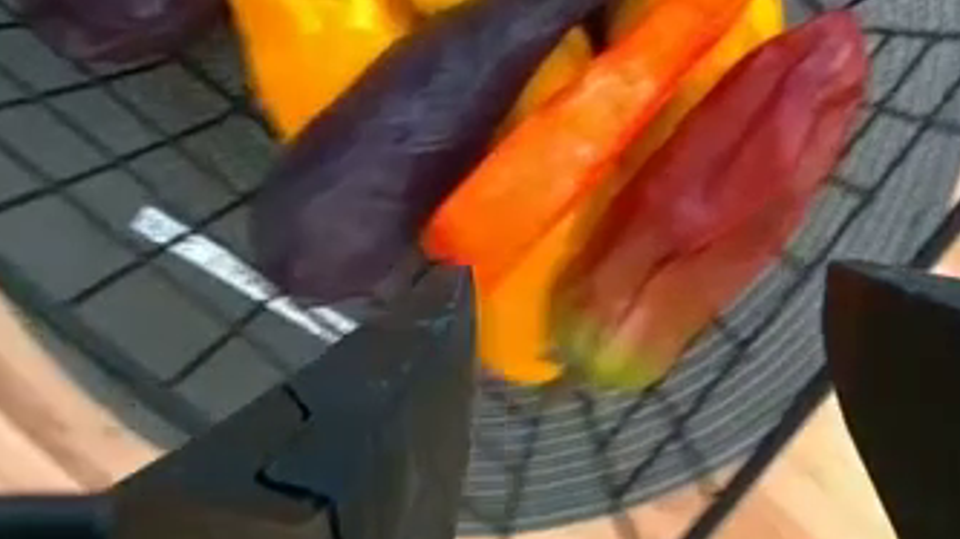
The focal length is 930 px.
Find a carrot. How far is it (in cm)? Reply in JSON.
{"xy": [546, 165], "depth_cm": 24.4}
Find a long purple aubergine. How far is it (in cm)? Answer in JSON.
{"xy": [387, 151], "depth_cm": 23.7}
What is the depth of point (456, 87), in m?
0.240
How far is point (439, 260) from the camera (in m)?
0.250
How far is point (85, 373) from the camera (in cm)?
32.7
